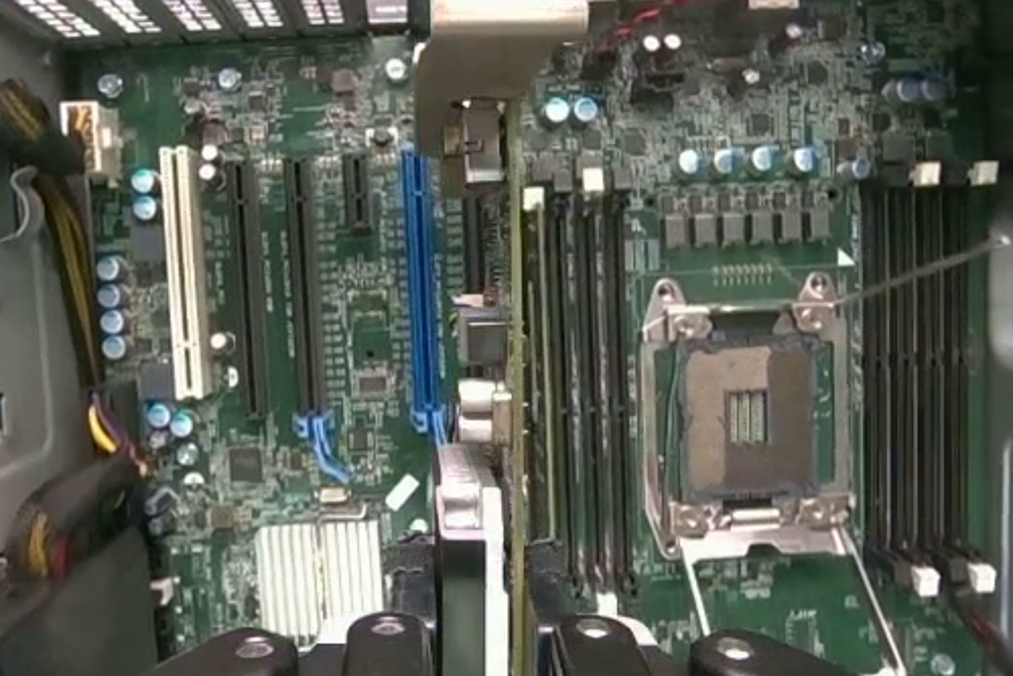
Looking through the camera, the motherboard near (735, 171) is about 0.285 meters away.
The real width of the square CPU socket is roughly 0.048 meters.
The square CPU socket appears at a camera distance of 0.291 meters.
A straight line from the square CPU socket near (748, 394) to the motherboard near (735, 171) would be 0.081 meters long.
